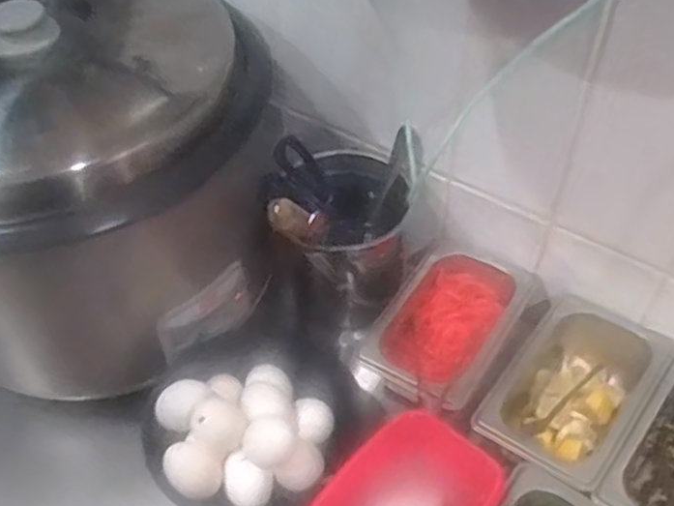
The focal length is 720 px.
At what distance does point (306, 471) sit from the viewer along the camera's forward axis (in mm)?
553

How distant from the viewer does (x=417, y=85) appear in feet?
2.101

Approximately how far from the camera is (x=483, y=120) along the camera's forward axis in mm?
615

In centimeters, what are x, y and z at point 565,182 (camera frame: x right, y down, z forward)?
(18.3, -5.6, 60.6)

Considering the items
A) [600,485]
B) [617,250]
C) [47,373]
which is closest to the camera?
[600,485]

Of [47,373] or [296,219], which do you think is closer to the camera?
[296,219]

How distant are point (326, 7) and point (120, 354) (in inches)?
14.41

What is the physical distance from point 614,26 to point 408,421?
310mm

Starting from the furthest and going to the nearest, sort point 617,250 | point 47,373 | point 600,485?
point 47,373
point 617,250
point 600,485

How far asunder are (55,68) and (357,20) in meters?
0.258

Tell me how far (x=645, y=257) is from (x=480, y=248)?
0.509ft

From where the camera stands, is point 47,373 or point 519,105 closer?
point 519,105

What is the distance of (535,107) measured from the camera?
1.901 ft

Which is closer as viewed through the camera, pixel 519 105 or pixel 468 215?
pixel 519 105

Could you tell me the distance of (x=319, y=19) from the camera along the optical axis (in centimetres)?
66.8

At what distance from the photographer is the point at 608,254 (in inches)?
24.46

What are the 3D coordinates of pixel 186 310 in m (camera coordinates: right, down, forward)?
(-0.128, 0.049, 0.601)

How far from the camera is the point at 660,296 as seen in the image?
61.5 cm

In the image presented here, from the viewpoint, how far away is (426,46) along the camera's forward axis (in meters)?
0.609

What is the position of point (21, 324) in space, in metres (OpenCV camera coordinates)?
(-0.317, 0.071, 0.698)

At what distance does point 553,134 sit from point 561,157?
2.0 centimetres

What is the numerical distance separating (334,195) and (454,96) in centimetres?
15.2

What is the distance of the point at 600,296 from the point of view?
0.650 m
